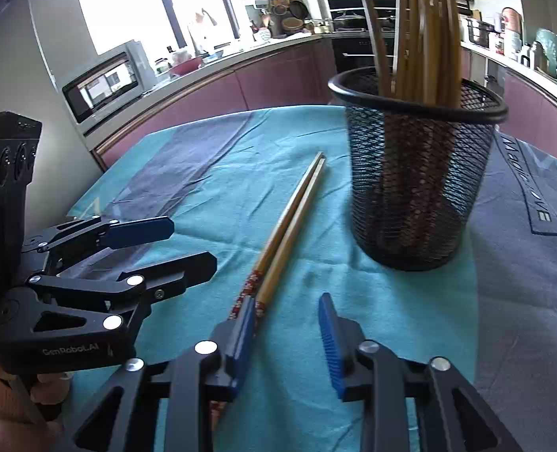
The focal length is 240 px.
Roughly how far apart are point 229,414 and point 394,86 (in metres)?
0.19

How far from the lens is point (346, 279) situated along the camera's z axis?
0.13 meters

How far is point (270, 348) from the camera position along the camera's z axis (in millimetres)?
114

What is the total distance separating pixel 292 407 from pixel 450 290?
0.10m

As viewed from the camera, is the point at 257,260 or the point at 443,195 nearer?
the point at 443,195

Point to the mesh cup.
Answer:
[414, 166]

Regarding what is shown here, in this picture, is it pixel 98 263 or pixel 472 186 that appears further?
pixel 98 263

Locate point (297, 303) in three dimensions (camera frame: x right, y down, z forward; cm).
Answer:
(1.0, 4.3, 12.9)

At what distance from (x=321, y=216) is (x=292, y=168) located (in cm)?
7.1

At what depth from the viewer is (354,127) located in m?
0.10

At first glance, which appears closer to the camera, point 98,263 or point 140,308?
point 140,308

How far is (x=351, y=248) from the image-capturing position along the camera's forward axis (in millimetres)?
145

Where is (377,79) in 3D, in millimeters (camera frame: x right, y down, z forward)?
(56, -86, 114)

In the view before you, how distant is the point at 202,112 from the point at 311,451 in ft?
3.19

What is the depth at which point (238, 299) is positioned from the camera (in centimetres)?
13.5

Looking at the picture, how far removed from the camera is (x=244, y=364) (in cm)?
7.6

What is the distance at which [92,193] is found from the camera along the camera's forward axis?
1.146ft

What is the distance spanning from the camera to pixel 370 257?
0.14 metres
